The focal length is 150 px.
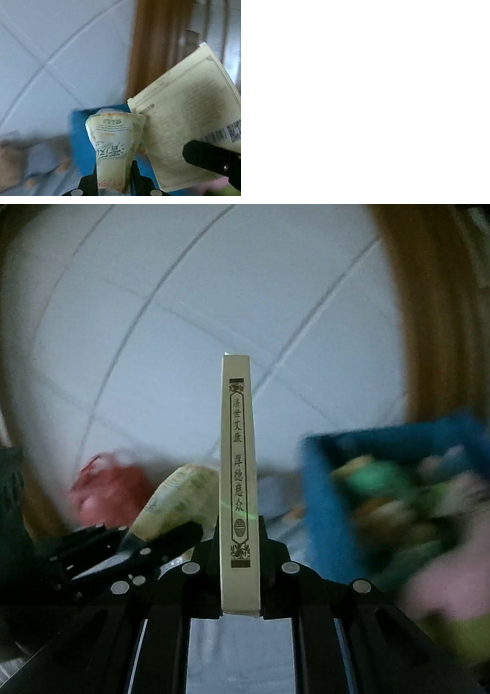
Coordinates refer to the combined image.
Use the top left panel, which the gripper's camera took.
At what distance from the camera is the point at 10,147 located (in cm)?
43.5

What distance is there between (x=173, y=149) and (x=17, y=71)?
57.4 cm

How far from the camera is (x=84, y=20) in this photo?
611mm

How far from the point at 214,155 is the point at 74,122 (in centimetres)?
42.3

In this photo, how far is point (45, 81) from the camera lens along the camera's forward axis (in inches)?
22.37

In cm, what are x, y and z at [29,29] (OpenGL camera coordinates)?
(-32.8, 27.1, -45.7)

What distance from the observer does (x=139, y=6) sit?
71.8 cm

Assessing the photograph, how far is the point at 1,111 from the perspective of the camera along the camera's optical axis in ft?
1.48

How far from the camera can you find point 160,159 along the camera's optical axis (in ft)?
0.38

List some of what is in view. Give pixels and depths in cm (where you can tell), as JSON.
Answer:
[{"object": "white tiled wall", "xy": [29, 44], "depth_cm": 47.6}, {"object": "pale green snack packet", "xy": [114, 146]}, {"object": "box", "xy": [197, 129]}]

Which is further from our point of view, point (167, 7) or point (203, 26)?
point (203, 26)

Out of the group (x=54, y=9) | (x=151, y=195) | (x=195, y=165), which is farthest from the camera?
(x=54, y=9)

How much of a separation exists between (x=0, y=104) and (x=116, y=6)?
700 mm

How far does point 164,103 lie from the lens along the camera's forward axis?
11.8 centimetres

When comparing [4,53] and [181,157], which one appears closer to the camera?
[181,157]

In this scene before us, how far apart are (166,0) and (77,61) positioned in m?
0.66

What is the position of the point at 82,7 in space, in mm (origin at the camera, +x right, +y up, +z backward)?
(-161, 409, -583)

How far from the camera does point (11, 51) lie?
43.3 cm
